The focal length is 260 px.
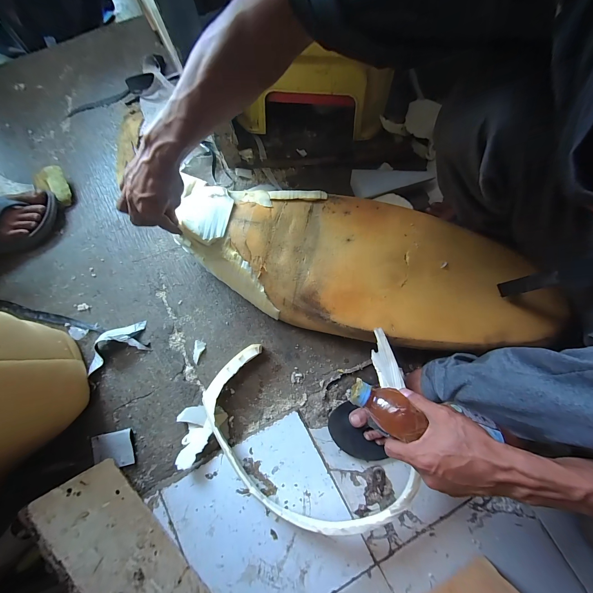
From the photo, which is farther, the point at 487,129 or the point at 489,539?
the point at 489,539

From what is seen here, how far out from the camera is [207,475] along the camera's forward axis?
1.636 ft

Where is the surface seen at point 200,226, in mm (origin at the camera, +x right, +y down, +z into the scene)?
(-176, -128, 481)

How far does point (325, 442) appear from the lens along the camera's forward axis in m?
0.511

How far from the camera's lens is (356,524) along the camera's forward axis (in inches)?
16.70

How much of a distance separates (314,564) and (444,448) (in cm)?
36.9

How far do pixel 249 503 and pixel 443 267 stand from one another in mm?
570

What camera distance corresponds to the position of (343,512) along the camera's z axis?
47.9cm

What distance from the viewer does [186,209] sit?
482mm

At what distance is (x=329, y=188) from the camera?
648mm

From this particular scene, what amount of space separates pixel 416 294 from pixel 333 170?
372 millimetres

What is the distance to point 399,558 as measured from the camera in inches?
18.16

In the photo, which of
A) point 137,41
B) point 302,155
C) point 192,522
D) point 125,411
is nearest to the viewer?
point 192,522

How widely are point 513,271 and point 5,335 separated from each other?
86.2 centimetres

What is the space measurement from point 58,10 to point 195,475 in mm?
1278

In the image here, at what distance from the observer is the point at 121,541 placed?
412 millimetres

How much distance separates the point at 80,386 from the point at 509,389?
70.5 cm

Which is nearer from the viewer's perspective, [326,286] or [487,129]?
[487,129]

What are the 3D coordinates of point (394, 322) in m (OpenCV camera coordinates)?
(0.179, 0.047, 0.479)

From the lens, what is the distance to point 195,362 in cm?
55.4

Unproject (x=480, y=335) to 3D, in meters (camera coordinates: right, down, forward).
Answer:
(0.327, 0.069, 0.465)

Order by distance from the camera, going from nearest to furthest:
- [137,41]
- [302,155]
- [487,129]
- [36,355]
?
[487,129] → [36,355] → [302,155] → [137,41]

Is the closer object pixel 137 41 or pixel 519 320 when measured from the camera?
pixel 519 320
